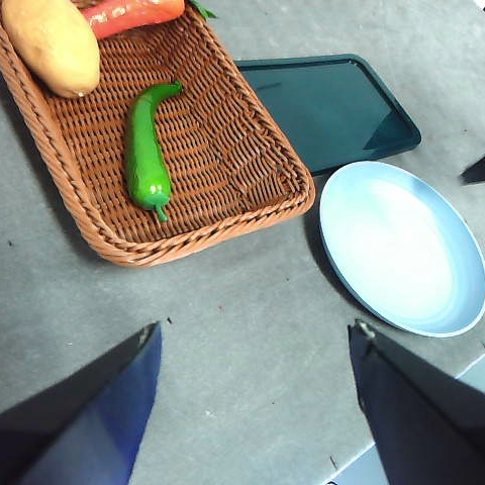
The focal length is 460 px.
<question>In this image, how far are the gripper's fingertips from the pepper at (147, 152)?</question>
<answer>10.3 inches</answer>
